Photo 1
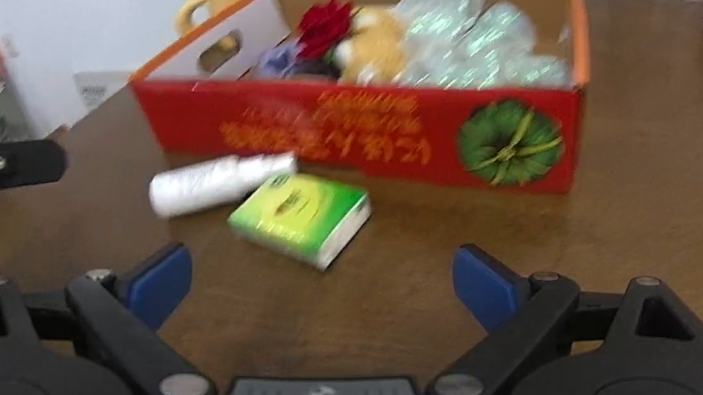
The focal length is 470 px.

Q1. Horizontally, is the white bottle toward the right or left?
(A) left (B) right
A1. (A)

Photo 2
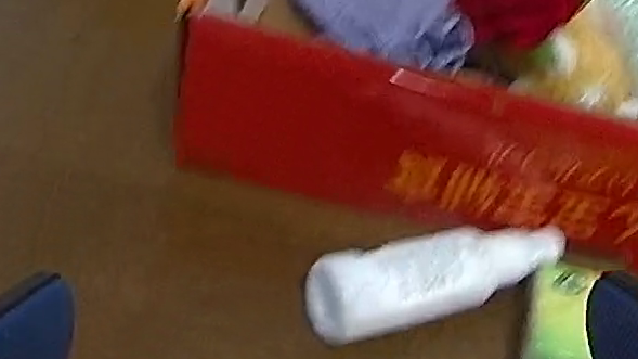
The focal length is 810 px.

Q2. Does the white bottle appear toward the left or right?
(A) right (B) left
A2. (A)

